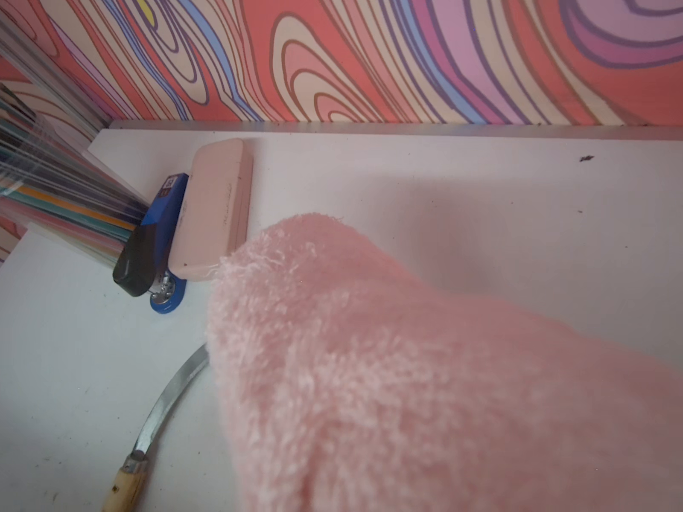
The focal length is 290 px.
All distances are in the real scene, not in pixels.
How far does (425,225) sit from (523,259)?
0.081 m

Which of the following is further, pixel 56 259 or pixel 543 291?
pixel 56 259

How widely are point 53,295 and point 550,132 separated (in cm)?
59.3

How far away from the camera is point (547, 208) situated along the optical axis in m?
0.252

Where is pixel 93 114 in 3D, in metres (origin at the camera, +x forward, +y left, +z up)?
(0.498, 0.453, 0.241)

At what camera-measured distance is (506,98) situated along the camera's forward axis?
30.0cm

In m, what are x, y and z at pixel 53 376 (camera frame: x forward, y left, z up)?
(0.291, 0.310, -0.121)

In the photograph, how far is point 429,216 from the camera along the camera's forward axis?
274 mm

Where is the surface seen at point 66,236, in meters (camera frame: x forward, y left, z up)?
(0.262, 0.266, 0.018)

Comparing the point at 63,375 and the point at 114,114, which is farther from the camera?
the point at 114,114

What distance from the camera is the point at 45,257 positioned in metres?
0.378

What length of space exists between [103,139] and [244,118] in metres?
0.267

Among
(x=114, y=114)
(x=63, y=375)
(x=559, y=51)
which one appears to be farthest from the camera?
(x=114, y=114)

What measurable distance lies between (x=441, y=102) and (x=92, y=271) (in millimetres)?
458

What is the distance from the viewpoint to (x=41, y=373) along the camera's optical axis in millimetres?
297

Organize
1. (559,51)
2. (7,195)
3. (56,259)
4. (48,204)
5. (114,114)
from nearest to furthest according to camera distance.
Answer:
1. (7,195)
2. (48,204)
3. (559,51)
4. (56,259)
5. (114,114)

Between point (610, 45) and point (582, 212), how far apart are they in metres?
0.129

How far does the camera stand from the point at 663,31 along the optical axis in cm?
23.0

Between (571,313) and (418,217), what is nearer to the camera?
(571,313)

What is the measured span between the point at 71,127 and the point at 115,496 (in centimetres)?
56.9

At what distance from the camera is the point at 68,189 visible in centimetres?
23.8

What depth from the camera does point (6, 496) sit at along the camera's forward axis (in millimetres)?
248

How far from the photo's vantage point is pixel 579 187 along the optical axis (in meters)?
0.254
